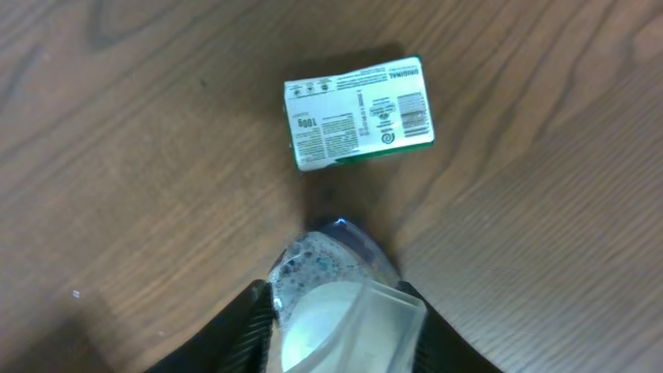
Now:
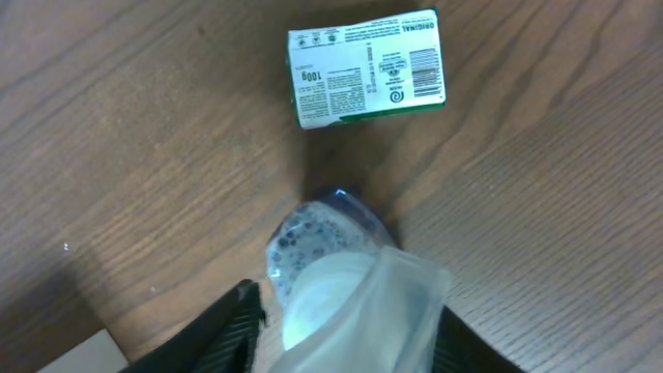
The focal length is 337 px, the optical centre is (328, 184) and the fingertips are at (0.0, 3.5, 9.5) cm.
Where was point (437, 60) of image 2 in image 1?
[424, 103]
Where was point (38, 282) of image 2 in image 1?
[48, 331]
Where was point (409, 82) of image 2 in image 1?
[399, 124]
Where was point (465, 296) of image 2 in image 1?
[469, 326]
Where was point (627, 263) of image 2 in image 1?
[625, 286]
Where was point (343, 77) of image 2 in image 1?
[337, 122]
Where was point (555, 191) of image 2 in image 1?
[547, 218]
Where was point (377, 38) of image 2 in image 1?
[366, 86]
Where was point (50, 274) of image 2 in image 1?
[60, 322]
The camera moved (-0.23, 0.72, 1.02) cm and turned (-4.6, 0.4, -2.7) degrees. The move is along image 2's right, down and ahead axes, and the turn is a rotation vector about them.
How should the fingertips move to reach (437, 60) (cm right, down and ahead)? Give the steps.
Same point in image 1: (424, 103)
Lens distortion: small
With the camera's turn undone = (424, 103) rotated by (4.6, -0.4, 2.7) degrees = (428, 79)
Parallax in y = 79 - 60 = 19 px
Pixels from centre = 79 - 184 = -105 px
Depth = (focal length · move down - pixels from centre · move ahead) / parallax = (337 · 0.72 - (-105) · 1.02) / 19 = (242.64 - (-107.1)) / 19 = 349.74 / 19 = 18.4 cm
Right of the camera = (x - centre x) · depth / focal length = (437 - 328) · 18.4 / 337 = 6.0 cm
Down from the camera = (y - centre y) · depth / focal length = (60 - 184) · 18.4 / 337 = -6.8 cm
From the fingertips = (right, down, depth) - fingertips = (6.0, -6.8, 18.4) - (0.0, 3.5, 9.5) = (6.0, -10.3, 8.9) cm
Is that point where the fingertips would close? no
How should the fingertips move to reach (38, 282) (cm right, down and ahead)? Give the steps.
Same point in image 1: (48, 331)
Lens distortion: small
With the camera's turn undone = (48, 331) rotated by (4.6, -0.4, 2.7) degrees = (46, 288)
Parallax in x = 46 - 38 = 8 px, too small to triangulate
Depth by eye ≈ 24.6 cm
Right of the camera ≈ -21.4 cm
Down from the camera ≈ 7.2 cm
From the fingertips = (right, down, depth) - fingertips = (-21.4, 7.2, 24.6) - (0.0, 3.5, 9.5) = (-21.4, 3.7, 15.1) cm
Is that point where the fingertips would close? no
